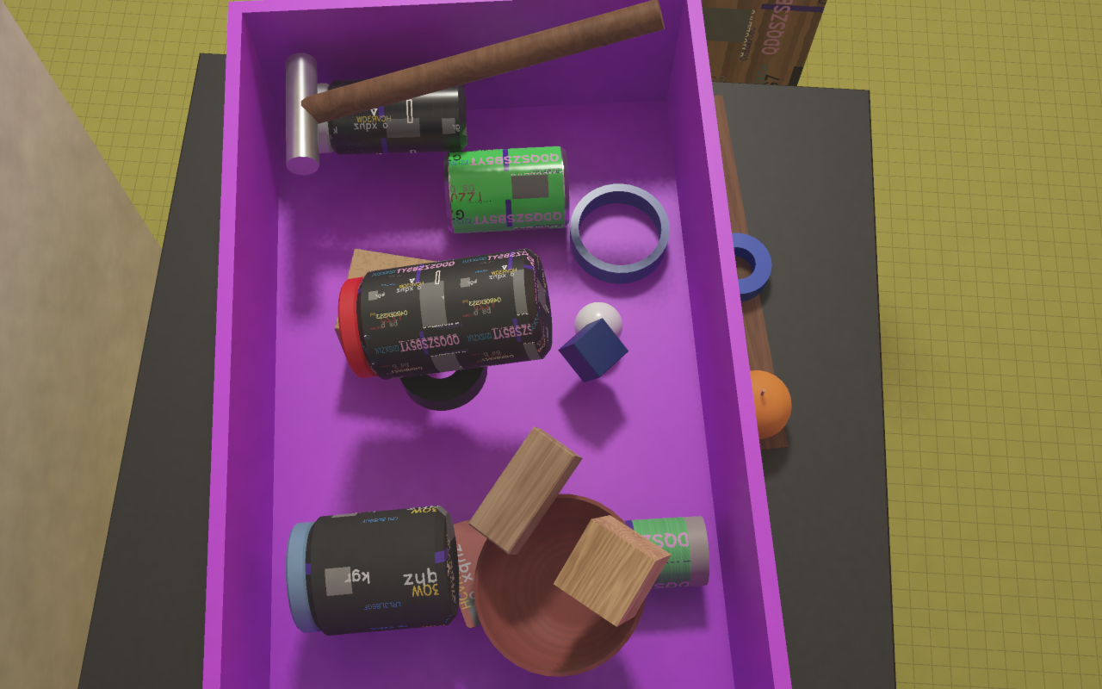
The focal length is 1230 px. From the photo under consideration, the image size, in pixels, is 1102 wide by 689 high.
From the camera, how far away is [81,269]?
4.627ft

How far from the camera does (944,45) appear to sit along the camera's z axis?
200.0cm

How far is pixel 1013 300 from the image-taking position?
183.5 centimetres

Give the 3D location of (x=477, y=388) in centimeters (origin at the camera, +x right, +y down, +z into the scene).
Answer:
(-6.0, 3.6, 99.7)

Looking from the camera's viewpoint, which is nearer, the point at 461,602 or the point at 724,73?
the point at 461,602

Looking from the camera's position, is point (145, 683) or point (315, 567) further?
point (145, 683)

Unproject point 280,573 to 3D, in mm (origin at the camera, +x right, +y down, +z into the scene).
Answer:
(-227, 192, 1032)

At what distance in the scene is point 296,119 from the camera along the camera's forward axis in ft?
3.406

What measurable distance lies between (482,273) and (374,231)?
10.19 inches

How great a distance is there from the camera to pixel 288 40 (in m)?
1.077

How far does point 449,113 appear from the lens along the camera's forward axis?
42.54 inches

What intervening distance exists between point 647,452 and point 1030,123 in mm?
1189

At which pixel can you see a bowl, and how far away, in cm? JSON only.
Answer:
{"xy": [539, 606], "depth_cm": 97.3}

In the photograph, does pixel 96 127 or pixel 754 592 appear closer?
pixel 754 592

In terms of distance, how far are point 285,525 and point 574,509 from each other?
260 millimetres

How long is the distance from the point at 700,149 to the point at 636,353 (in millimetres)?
196

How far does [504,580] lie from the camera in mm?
972

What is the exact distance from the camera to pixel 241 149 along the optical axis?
1.005 metres
